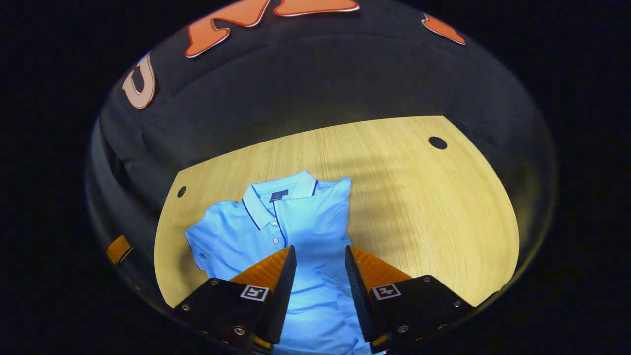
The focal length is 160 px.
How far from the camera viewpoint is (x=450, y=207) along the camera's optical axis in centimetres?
20.7

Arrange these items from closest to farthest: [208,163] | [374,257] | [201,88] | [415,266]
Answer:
1. [374,257]
2. [415,266]
3. [201,88]
4. [208,163]

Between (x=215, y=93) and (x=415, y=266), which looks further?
(x=215, y=93)

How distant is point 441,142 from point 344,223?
342 mm

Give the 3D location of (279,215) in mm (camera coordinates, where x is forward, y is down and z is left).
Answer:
(266, 67, 64)

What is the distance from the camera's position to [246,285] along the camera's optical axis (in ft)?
0.22

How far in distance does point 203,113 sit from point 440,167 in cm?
59.0

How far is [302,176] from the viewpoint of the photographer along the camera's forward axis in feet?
1.04

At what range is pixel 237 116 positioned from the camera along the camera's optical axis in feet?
1.10

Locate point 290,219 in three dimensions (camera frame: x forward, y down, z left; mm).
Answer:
(258, 72, 44)

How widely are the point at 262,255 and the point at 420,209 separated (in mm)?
290

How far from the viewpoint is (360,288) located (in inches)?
2.89

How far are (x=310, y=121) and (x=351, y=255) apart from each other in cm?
37.4

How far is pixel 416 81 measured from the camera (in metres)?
0.24

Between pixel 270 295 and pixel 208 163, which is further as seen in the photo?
pixel 208 163

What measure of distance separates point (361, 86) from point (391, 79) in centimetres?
7.6

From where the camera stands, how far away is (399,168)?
0.952 feet

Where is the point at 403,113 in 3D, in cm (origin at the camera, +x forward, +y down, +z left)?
(36.6, -22.4, -25.0)

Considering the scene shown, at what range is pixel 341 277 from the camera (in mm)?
187

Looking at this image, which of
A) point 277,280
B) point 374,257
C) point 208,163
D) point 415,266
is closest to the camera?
point 277,280

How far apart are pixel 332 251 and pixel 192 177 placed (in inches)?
21.30

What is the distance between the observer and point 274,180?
340 millimetres

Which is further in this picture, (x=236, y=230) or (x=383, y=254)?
(x=236, y=230)
